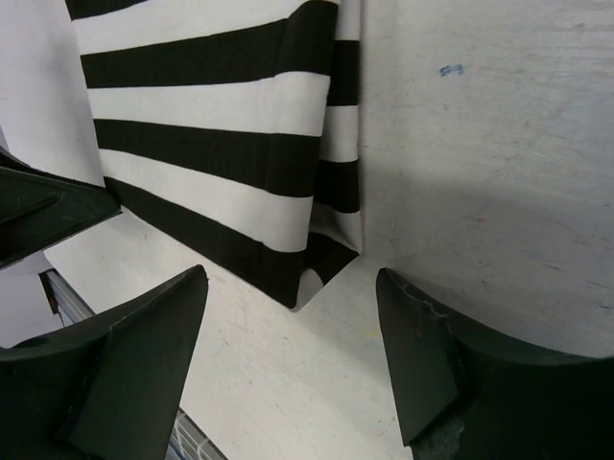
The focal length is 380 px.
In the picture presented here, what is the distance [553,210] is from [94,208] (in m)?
0.252

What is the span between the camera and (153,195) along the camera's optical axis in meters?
0.223

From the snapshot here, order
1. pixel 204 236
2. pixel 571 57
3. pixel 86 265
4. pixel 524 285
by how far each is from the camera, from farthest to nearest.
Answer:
pixel 86 265 → pixel 204 236 → pixel 524 285 → pixel 571 57

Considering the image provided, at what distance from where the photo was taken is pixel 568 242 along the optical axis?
0.102m

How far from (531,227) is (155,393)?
4.53 inches

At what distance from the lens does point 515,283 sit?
0.115 metres

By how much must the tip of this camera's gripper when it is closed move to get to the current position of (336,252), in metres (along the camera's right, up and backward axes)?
(0.018, 0.010, -0.001)

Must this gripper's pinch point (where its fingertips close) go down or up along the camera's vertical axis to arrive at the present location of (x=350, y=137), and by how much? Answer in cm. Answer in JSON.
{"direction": "up", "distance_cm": 5.1}

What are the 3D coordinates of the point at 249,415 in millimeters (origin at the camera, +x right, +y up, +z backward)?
(-44, -137, -284)

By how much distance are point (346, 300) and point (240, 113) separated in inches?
3.69

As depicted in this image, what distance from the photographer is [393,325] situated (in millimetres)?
125

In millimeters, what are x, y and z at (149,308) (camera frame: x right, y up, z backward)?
(-42, -19, -99)

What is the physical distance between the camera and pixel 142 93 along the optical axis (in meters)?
0.206

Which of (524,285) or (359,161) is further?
(359,161)

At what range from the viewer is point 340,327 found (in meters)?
0.179

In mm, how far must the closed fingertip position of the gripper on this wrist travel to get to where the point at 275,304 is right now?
66

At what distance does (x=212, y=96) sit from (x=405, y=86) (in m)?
0.091

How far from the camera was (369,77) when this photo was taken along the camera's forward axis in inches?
4.96

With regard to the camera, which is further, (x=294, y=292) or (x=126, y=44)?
(x=126, y=44)

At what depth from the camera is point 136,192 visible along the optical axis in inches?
9.35

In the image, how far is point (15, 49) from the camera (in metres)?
0.387

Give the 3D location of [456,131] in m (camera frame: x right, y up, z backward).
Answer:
(0.045, 0.031, -0.113)

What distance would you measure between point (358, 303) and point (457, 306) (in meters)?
0.045

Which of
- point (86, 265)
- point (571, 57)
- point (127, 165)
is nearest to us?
point (571, 57)

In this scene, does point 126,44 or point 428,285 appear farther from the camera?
point 126,44

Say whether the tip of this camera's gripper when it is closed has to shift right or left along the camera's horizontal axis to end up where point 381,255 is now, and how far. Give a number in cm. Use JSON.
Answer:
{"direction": "right", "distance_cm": 3.5}

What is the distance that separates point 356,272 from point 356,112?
66mm
